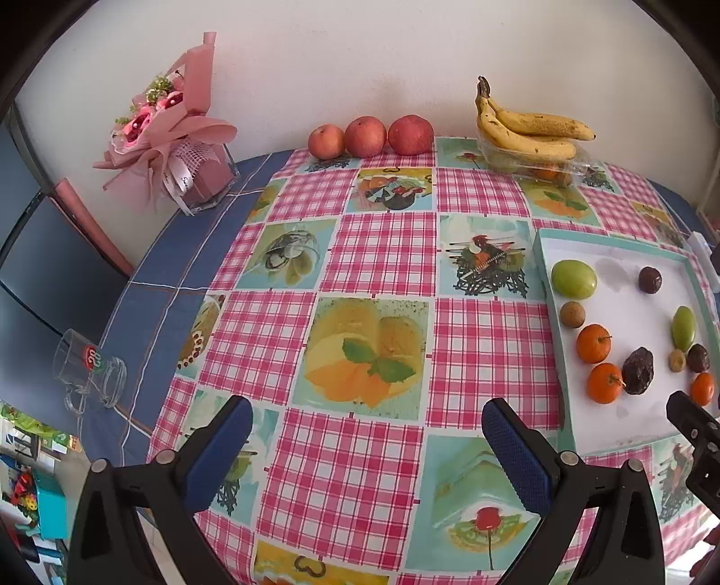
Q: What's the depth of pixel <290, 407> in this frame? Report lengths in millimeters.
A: 239 mm
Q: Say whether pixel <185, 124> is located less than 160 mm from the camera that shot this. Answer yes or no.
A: no
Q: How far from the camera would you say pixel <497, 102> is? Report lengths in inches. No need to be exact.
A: 14 in
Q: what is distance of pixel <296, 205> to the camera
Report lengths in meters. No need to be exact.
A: 0.39 m
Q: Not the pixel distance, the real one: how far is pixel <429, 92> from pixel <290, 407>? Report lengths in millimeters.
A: 547 mm
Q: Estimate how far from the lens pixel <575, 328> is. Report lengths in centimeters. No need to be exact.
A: 22 cm
